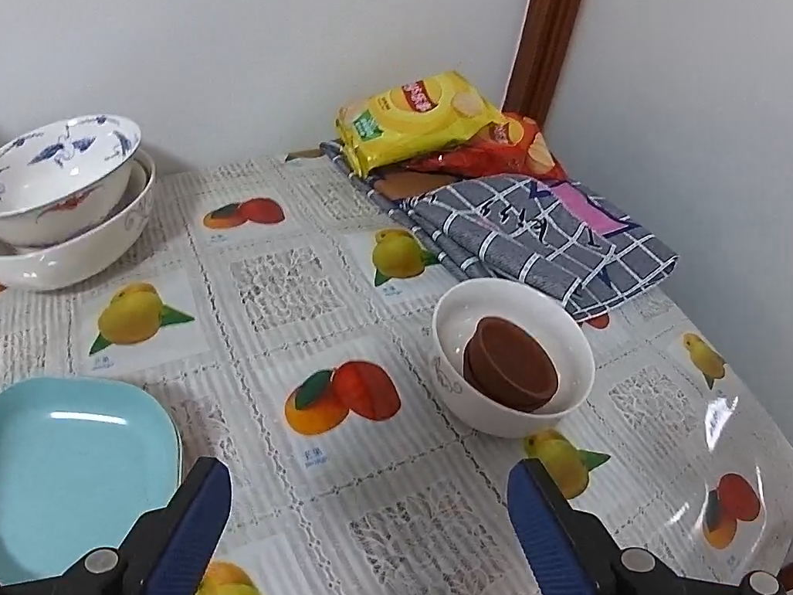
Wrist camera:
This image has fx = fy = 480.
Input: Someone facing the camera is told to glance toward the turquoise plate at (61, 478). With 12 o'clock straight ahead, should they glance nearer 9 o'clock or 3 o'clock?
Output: 3 o'clock
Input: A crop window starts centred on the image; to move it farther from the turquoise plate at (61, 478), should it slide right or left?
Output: Right
